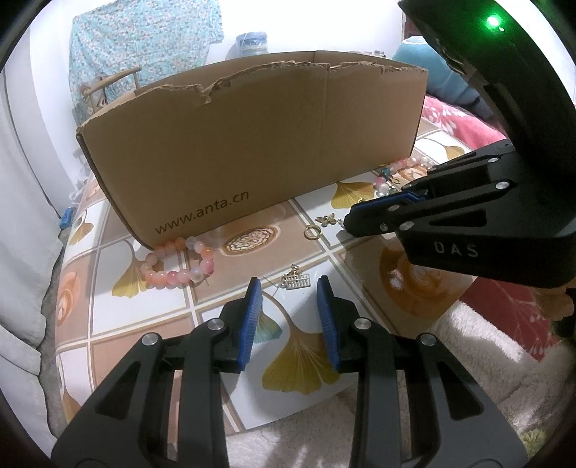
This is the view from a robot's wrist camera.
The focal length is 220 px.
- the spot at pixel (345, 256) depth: 0.146 m
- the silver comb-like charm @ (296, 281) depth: 0.136 m
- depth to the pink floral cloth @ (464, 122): 0.292 m
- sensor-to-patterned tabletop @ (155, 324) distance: 0.114 m
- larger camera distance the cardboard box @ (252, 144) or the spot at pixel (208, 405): the cardboard box @ (252, 144)
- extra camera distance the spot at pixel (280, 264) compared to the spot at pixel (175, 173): 0.022 m
